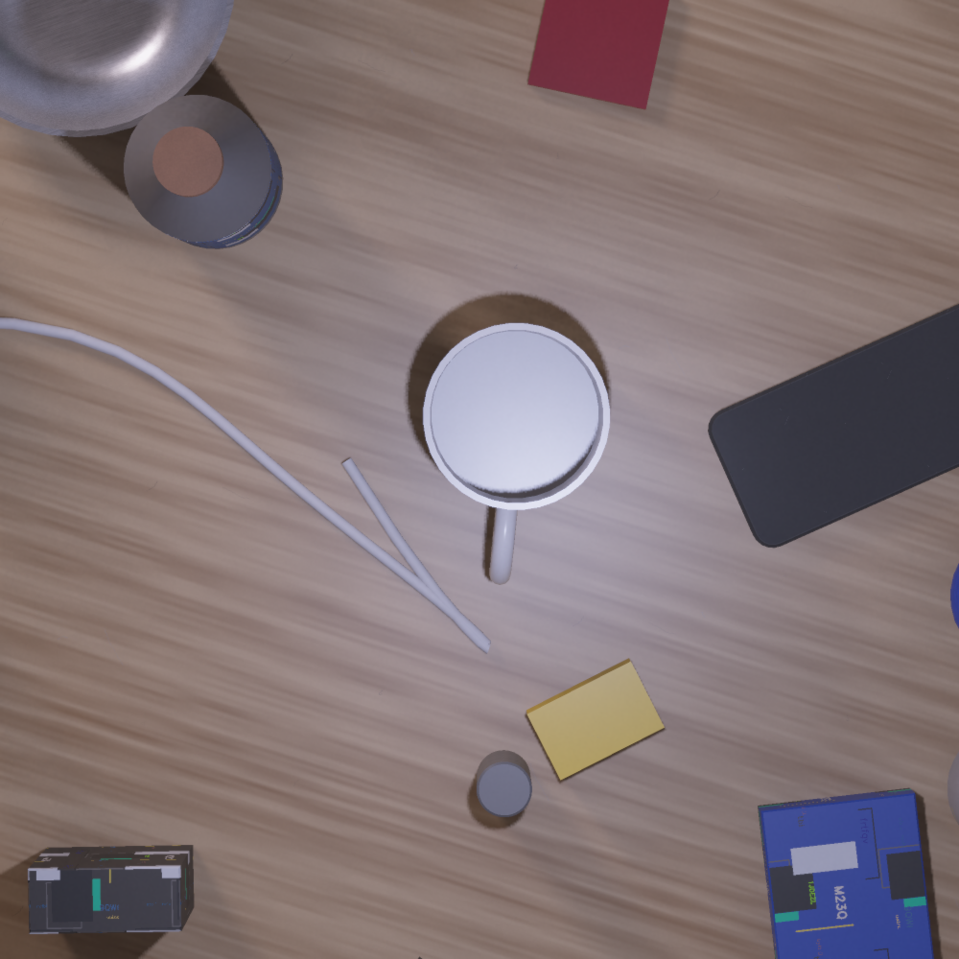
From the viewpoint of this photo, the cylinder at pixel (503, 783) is 1.96 meters away.
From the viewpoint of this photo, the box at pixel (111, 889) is 1.94 meters away.
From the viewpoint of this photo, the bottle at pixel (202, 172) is 1.82 meters away.
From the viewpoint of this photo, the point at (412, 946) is 2.03 meters away.
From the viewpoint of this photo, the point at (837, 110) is 2.02 meters away.
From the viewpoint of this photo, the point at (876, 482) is 2.01 meters away.
